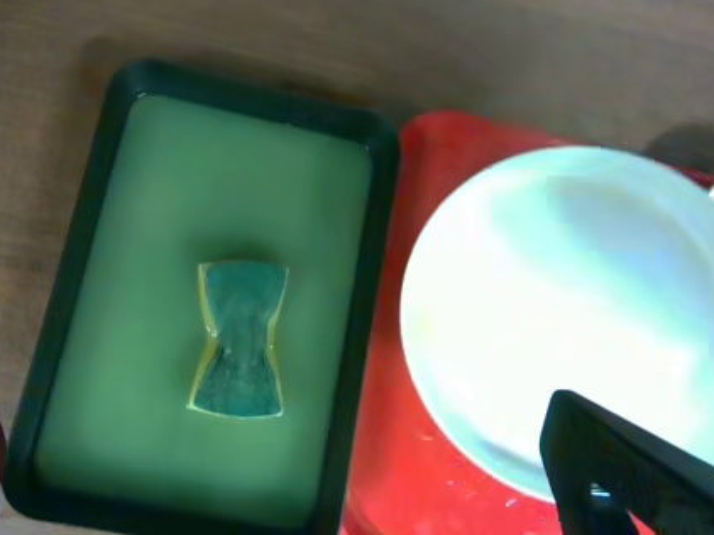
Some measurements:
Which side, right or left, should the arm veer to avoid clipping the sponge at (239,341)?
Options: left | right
right
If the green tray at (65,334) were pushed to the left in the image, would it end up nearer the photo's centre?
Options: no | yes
no
